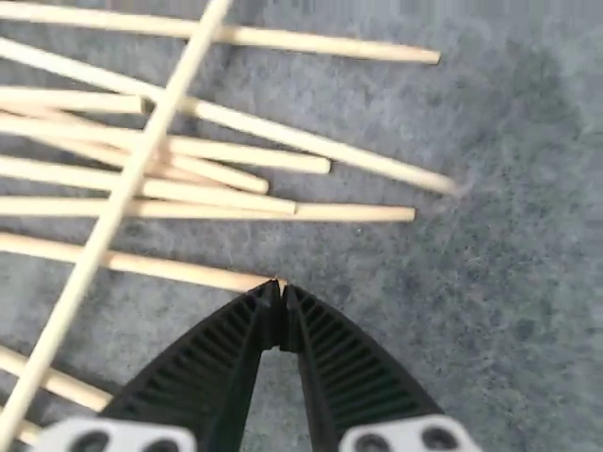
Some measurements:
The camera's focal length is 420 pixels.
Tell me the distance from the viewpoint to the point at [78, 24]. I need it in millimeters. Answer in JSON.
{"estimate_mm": 141}
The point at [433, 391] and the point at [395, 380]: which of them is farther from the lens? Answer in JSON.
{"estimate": "point at [433, 391]"}
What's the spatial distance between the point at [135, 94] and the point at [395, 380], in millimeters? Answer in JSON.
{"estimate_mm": 117}
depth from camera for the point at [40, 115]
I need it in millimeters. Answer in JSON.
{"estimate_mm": 135}
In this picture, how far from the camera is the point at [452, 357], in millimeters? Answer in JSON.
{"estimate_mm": 139}
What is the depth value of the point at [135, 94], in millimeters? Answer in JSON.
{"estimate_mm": 139}
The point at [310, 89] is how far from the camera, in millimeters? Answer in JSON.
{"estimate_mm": 146}
